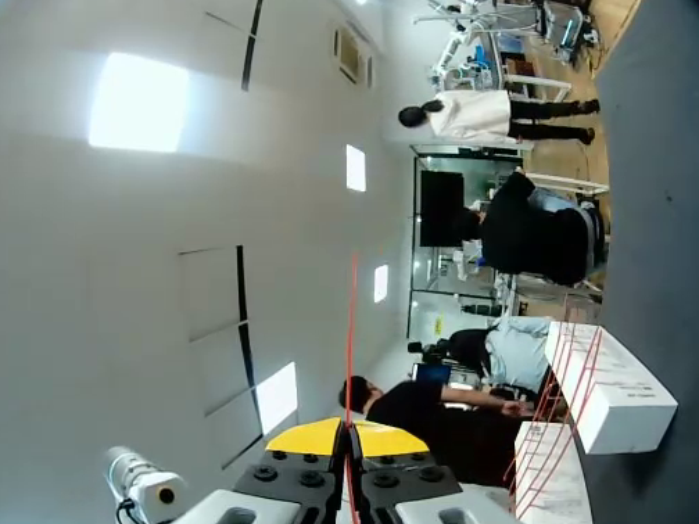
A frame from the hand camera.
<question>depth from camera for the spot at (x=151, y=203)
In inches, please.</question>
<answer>54.8 inches</answer>
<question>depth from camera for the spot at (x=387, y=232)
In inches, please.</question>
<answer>196.3 inches</answer>
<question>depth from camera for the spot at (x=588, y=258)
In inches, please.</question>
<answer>42.9 inches</answer>
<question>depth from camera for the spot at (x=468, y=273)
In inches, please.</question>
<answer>125.7 inches</answer>
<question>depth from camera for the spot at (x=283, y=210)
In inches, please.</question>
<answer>99.6 inches</answer>
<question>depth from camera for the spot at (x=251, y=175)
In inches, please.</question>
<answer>84.0 inches</answer>
